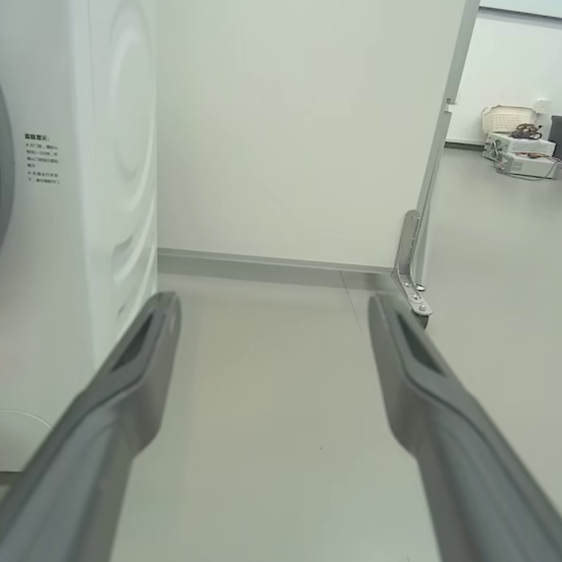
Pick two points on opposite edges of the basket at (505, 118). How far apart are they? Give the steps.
Actual size ≈ 31.4 cm
Edge pixels: (482, 122), (534, 115)
Size in the image = √((534 - 482)² + (122 - 115)²) = 52 px
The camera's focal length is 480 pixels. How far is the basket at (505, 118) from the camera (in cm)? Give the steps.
Depth = focal length × actual size / size in the image = 480 × 31.4 / 52 = 289.8 cm
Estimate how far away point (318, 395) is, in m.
0.83
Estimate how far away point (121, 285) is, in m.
0.61
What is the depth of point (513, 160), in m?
2.65
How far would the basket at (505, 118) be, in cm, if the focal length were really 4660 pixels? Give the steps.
Depth = focal length × actual size / size in the image = 4660 × 31.4 / 52 = 2813.9 cm
